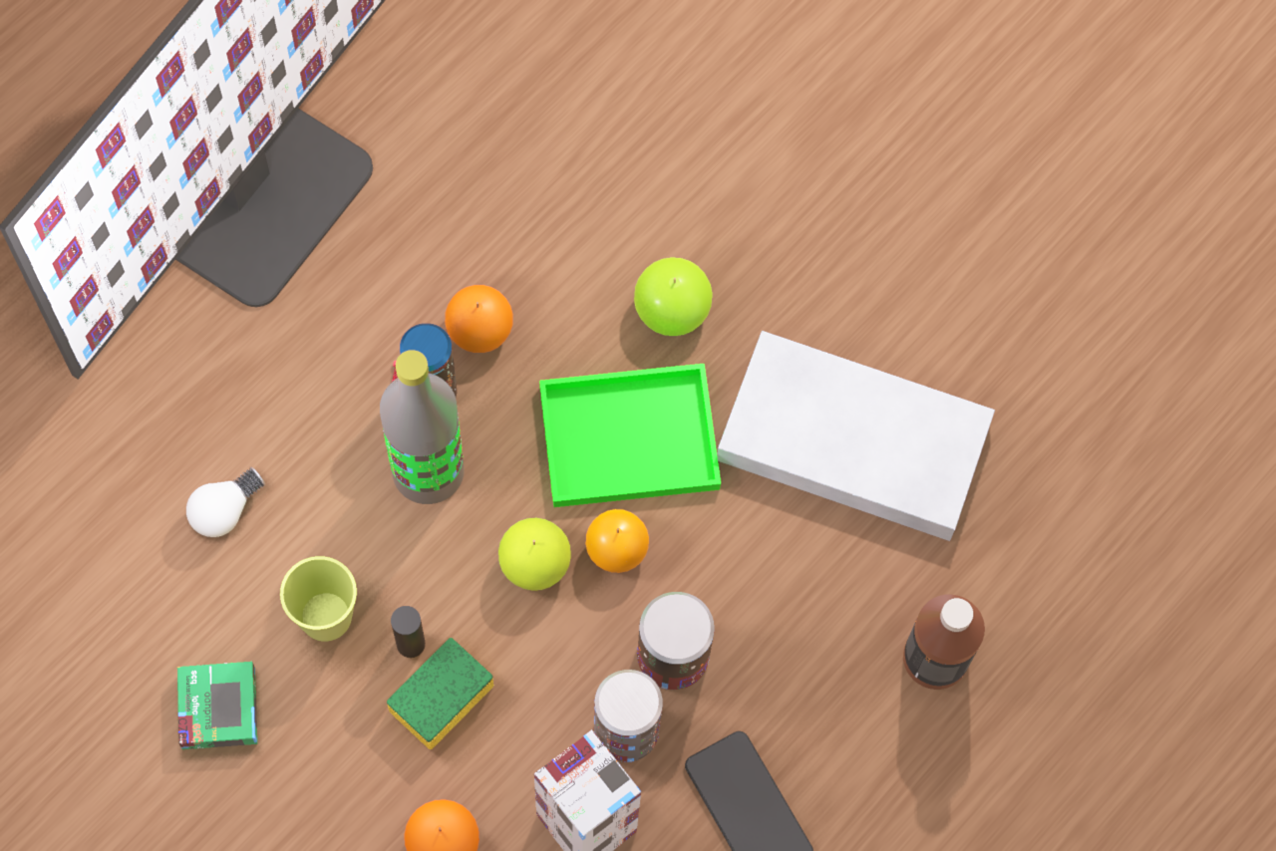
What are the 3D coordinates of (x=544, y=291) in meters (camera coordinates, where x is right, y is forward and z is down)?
(-0.101, 2.837, -0.145)

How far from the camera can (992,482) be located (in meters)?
2.773

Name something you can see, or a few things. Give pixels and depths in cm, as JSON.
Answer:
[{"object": "cup", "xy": [319, 597], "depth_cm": 270.9}, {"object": "bottle", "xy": [943, 642], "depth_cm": 257.5}]

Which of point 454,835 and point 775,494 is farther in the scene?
point 775,494

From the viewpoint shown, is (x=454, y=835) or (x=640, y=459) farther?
(x=640, y=459)

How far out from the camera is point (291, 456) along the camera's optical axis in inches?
108.87

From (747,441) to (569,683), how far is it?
1.022 ft

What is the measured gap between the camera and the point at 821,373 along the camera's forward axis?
276.9cm

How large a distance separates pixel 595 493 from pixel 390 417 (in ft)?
0.894

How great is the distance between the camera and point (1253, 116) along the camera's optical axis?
9.614ft

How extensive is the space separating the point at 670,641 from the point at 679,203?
0.537m

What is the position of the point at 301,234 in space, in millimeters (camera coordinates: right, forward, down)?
(-364, 2843, -206)

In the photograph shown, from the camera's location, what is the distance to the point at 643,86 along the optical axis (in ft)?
9.599

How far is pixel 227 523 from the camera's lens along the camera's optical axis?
2697mm

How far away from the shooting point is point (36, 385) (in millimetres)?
2786

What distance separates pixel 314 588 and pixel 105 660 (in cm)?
22.5

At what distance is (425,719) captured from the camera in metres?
2.632
